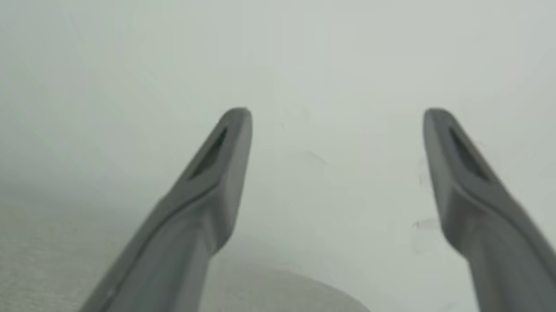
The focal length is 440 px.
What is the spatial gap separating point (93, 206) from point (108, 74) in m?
0.185

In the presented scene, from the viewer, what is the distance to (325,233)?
24.52 inches

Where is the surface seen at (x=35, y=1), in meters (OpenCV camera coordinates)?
(-0.264, -0.169, 0.481)

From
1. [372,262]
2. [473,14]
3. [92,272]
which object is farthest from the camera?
[372,262]

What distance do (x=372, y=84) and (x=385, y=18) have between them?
8.2 centimetres

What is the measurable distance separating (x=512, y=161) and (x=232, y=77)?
39.0cm

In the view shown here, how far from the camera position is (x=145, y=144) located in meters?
0.560

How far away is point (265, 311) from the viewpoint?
1.396ft

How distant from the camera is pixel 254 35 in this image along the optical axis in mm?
492

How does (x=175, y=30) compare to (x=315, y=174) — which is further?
(x=315, y=174)

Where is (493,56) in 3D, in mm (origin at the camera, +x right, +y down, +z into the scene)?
(264, -120, 495)

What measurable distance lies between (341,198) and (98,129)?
31.9 centimetres

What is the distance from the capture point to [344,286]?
26.26 inches

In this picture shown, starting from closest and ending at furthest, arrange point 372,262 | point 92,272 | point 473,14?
1. point 92,272
2. point 473,14
3. point 372,262

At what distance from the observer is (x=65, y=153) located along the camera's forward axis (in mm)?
567

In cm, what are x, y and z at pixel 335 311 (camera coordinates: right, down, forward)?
(6.1, 16.1, 47.0)

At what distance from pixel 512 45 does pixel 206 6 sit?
367mm

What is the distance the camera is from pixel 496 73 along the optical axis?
505 millimetres

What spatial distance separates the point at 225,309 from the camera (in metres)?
0.409

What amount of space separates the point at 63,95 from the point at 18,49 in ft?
0.222

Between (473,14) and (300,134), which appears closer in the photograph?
(473,14)

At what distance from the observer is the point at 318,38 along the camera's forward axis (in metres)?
0.491

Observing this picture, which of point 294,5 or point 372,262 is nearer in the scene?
point 294,5
